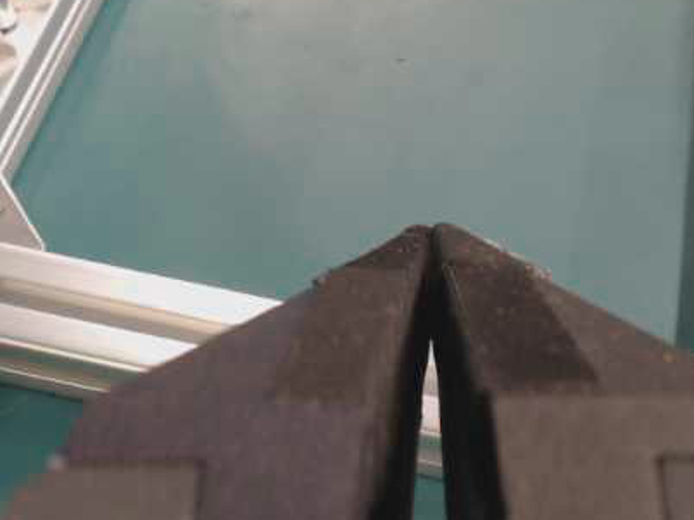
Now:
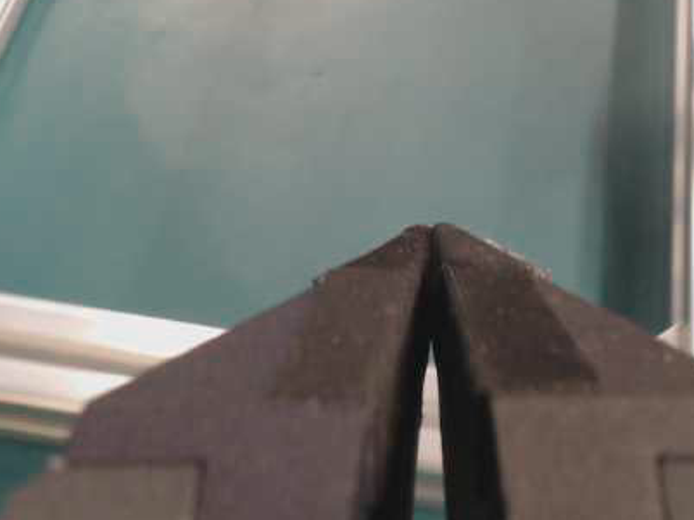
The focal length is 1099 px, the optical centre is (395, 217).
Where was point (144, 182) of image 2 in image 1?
[226, 159]
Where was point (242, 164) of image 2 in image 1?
[324, 146]
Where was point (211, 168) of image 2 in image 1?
[293, 148]
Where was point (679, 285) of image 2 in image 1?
out of view
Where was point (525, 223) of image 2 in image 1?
[606, 216]
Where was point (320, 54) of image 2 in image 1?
[402, 41]
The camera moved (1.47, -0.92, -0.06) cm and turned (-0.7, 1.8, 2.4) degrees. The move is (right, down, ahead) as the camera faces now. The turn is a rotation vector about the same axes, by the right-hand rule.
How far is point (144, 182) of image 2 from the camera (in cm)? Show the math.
Same point in image 1: (226, 159)
Lens distortion: small
Corrected for the turn = (226, 159) rotated by (0.7, -1.8, -2.4) degrees = (188, 153)
Parallax in x = 188 - 144 = 44 px
Pixels from centre = 188 - 395 = -207 px
Depth = (focal length * move right - pixels from centre * move ahead) / parallax = (1099 * 1.47 - (-207) * (-0.06)) / 44 = (1615.53 - 12.42) / 44 = 1603.11 / 44 = 36.4 cm
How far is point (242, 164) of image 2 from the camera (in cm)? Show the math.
Same point in image 1: (324, 146)
Lens distortion: small
Corrected for the turn = (324, 146) rotated by (0.7, -1.8, -2.4) degrees = (286, 136)
Parallax in x = 286 - 242 = 44 px
Pixels from centre = 286 - 395 = -109 px
Depth = (focal length * move right - pixels from centre * move ahead) / parallax = (1099 * 1.47 - (-109) * (-0.06)) / 44 = (1615.53 - 6.54) / 44 = 1608.99 / 44 = 36.6 cm
